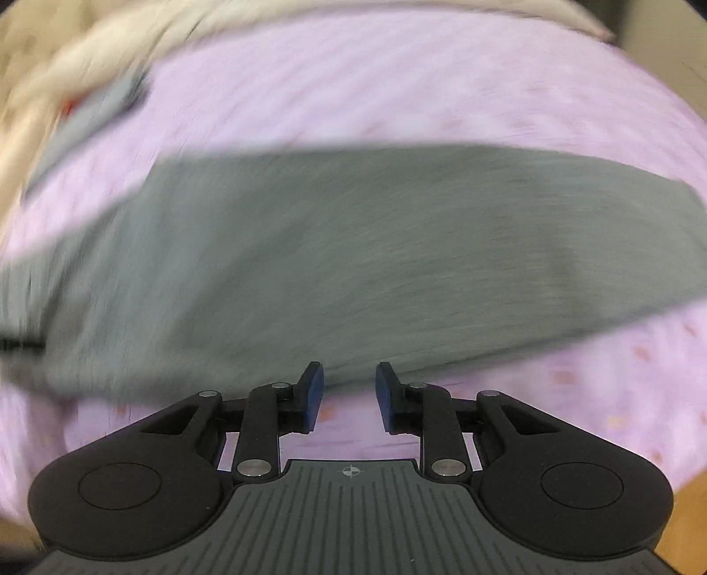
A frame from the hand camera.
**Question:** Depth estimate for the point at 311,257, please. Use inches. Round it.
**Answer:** 8 in

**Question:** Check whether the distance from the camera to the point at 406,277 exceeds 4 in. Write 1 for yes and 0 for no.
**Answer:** 1

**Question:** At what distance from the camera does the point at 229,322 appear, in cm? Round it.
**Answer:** 20 cm

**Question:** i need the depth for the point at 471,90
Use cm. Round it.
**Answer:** 31 cm

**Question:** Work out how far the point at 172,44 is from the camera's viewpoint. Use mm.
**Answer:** 498 mm

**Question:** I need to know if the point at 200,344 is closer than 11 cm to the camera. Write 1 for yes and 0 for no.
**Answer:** 0

